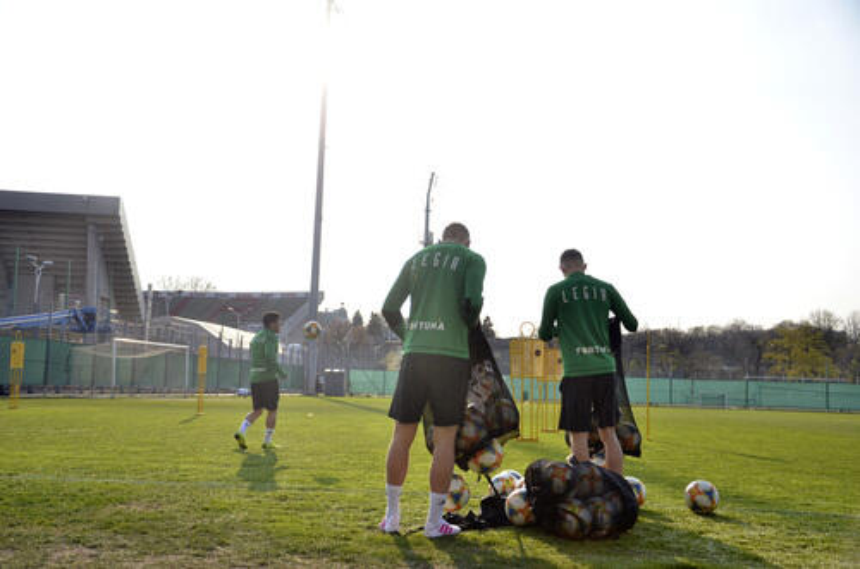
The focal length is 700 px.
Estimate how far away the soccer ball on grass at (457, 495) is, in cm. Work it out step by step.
Opposite edges: (460, 474), (452, 512)
True size ~ 28.2 cm
Apparent size = sqrt((460 - 452)**2 + (512 - 474)**2) = 39 px
Depth = focal length * true size / apparent size = 700 * 28.2 / 39 = 506.2 cm
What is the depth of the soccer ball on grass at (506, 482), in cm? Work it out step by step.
Opposite edges: (490, 481), (523, 481)
True size ~ 26.1 cm
Apparent size = 523 - 490 = 33 px
Depth = focal length * true size / apparent size = 700 * 26.1 / 33 = 553.6 cm
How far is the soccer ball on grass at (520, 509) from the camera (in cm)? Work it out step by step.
Opposite edges: (519, 487), (519, 526)
True size ~ 26.5 cm
Apparent size = 526 - 487 = 39 px
Depth = focal length * true size / apparent size = 700 * 26.5 / 39 = 475.6 cm
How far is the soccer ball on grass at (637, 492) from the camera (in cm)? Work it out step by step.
Opposite edges: (628, 476), (643, 505)
True size ~ 25.5 cm
Apparent size = sqrt((643 - 628)**2 + (505 - 476)**2) = 33 px
Depth = focal length * true size / apparent size = 700 * 25.5 / 33 = 540.9 cm
